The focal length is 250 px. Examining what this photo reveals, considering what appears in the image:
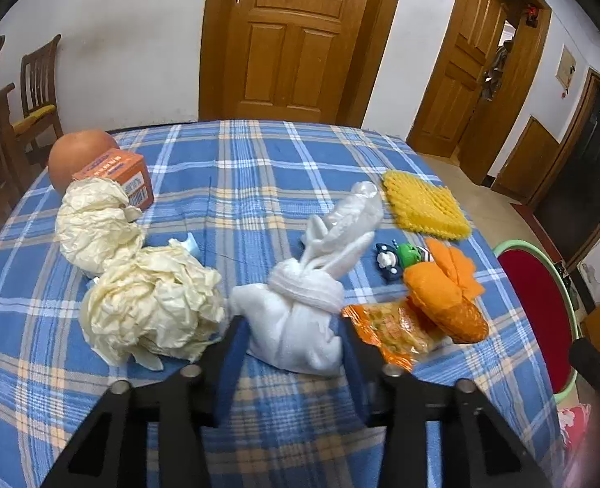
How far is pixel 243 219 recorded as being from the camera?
18.3 cm

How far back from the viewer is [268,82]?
136.0cm

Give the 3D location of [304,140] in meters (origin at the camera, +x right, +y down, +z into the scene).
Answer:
(0.006, -0.126, 0.290)

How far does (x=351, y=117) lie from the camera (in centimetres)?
138.1

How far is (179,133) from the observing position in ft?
0.88

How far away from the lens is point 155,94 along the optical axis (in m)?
1.08

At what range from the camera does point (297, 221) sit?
0.625 ft

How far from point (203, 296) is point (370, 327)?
90 mm

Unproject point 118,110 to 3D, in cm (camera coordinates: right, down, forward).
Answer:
(-108.5, -83.1, 107.3)

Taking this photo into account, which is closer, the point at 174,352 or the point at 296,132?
the point at 174,352

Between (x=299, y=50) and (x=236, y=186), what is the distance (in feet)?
4.98

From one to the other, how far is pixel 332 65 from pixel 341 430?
5.639 feet

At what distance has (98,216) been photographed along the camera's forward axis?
0.10 metres

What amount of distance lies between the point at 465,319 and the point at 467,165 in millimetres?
2476

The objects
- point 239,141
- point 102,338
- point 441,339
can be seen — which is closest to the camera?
point 102,338

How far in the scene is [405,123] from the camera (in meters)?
1.42

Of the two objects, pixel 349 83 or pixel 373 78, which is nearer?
pixel 373 78

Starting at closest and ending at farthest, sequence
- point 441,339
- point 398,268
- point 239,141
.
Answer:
point 441,339
point 398,268
point 239,141

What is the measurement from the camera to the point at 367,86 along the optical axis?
1.22m

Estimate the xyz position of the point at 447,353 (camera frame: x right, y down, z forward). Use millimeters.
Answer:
(98, 71, 135)

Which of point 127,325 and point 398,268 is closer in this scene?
point 127,325

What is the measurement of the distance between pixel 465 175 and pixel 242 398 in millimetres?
2443
